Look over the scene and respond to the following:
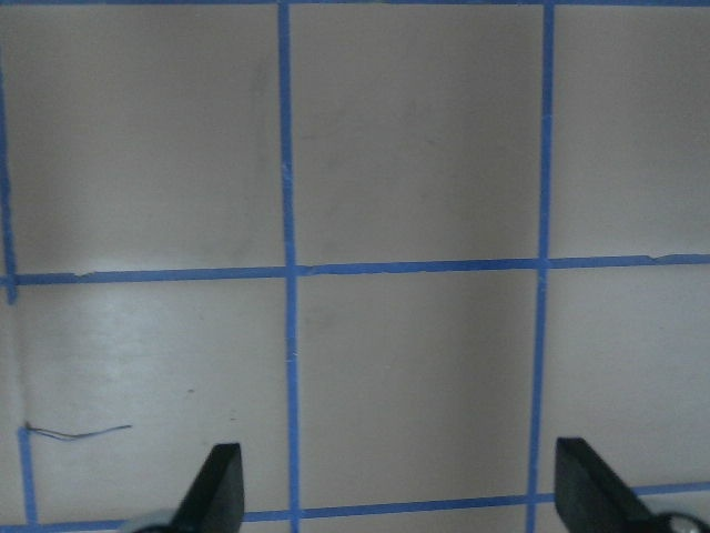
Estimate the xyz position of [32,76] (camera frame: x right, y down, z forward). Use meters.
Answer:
(-0.276, -0.162, 0.436)

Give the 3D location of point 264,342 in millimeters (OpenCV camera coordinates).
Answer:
(-87, 71, 482)

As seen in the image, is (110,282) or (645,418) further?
(645,418)

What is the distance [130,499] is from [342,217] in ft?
1.10

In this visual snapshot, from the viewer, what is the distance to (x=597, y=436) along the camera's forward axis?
0.52m

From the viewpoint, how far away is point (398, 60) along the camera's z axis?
458 mm

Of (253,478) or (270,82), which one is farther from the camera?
(253,478)

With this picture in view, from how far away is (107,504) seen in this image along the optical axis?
48.9 cm

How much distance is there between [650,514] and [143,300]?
441 mm

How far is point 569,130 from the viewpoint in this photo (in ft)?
1.57

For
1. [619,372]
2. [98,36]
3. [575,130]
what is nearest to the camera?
[98,36]

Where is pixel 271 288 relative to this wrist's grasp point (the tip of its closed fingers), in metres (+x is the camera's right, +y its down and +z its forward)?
(-0.091, -0.038, 0.315)

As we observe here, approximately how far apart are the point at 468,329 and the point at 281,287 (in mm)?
183

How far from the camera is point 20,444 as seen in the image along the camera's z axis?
47.6cm

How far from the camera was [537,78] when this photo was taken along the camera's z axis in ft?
1.54

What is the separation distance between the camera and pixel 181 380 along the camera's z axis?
0.48m

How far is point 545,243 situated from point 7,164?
0.49 m

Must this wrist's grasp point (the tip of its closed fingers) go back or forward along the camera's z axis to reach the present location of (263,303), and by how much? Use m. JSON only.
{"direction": "forward", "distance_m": 0.317}

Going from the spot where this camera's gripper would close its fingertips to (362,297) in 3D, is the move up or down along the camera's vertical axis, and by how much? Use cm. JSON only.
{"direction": "up", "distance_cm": 2.9}

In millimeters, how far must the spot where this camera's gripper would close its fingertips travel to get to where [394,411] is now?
351

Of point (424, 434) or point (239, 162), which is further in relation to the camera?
point (424, 434)

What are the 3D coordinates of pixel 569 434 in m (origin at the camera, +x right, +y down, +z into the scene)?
(0.213, 0.169, 0.517)

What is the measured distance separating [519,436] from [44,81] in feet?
1.78

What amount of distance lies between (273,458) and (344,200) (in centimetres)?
25.5

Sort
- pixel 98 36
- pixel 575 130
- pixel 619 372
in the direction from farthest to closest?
pixel 619 372 > pixel 575 130 > pixel 98 36

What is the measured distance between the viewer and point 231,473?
13.3 cm

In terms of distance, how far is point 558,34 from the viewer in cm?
46.6
